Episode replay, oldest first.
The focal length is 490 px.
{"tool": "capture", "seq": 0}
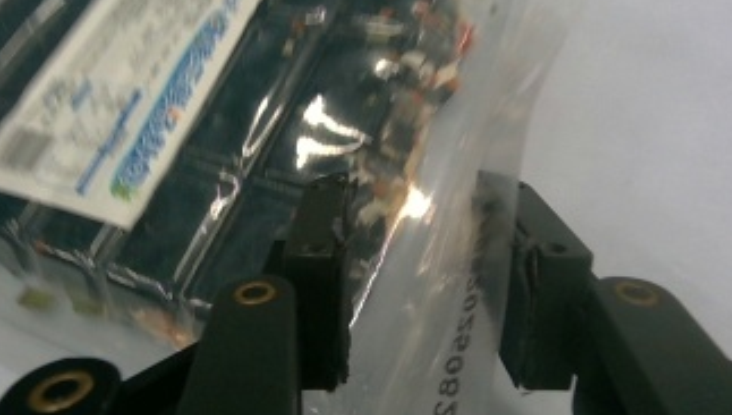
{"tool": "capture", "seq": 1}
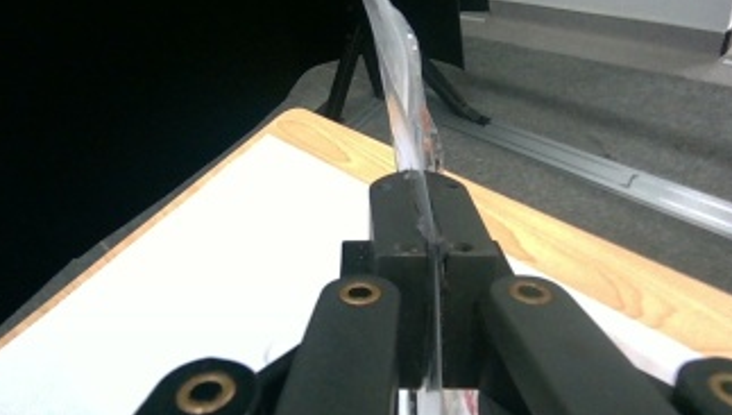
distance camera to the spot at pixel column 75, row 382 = 41 cm.
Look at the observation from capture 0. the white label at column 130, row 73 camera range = 15 cm.
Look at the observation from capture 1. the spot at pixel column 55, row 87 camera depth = 103 cm.
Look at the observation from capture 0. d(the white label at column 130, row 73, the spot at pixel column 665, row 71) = 16 cm.
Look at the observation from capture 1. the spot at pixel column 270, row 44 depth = 140 cm.
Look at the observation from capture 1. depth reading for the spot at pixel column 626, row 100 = 135 cm.
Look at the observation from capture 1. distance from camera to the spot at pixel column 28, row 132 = 103 cm.
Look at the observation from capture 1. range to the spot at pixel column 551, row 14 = 164 cm.
